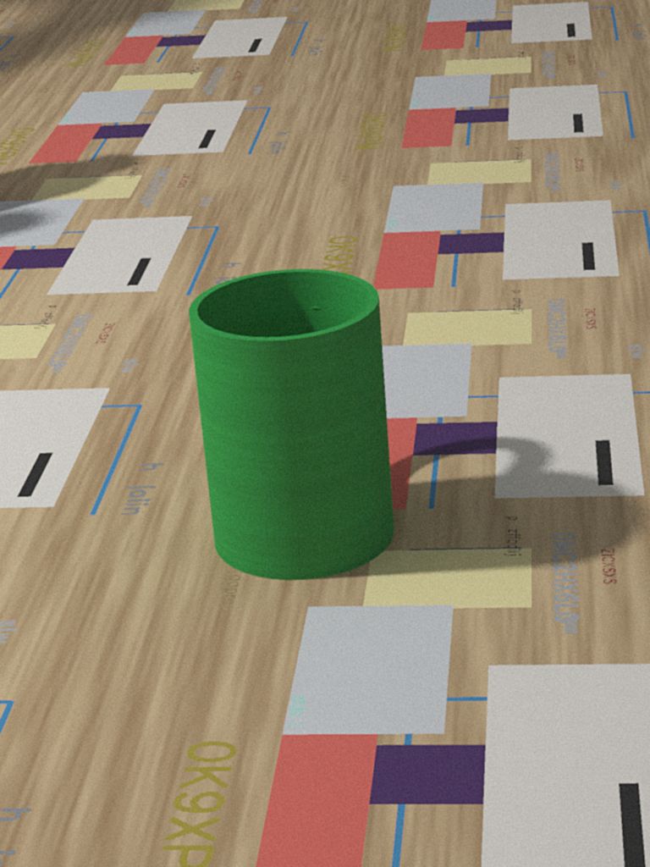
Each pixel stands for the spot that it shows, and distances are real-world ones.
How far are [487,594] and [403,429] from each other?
0.447 feet

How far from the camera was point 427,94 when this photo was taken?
1.209 metres

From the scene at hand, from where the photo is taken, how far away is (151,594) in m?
0.663

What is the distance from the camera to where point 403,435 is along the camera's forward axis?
763 millimetres

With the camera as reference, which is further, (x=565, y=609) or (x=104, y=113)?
(x=104, y=113)

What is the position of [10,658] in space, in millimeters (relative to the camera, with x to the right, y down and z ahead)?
(-105, 75, 632)

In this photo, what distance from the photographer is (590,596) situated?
640 mm

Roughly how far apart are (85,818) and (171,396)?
0.294m

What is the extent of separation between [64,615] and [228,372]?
10.2cm

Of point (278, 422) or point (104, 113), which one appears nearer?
point (278, 422)

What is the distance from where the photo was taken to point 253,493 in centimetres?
65.3

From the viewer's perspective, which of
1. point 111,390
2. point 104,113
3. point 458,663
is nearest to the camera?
point 458,663

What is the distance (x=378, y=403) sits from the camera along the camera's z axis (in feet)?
2.157

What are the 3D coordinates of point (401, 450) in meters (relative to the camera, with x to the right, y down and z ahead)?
(0.030, 0.007, 0.751)

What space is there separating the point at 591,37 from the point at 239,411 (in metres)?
0.748

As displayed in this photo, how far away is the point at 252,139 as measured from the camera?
3.768 ft

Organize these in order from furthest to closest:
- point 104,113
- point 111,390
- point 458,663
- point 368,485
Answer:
1. point 104,113
2. point 111,390
3. point 368,485
4. point 458,663

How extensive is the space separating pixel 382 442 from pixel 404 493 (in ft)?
0.187

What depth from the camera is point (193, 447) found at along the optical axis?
0.767 meters

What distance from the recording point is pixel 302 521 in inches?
25.76

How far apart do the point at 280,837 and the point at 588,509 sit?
21.3cm

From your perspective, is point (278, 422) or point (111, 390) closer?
point (278, 422)

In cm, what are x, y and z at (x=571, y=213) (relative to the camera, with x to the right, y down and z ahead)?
(12.8, -11.4, 98.6)
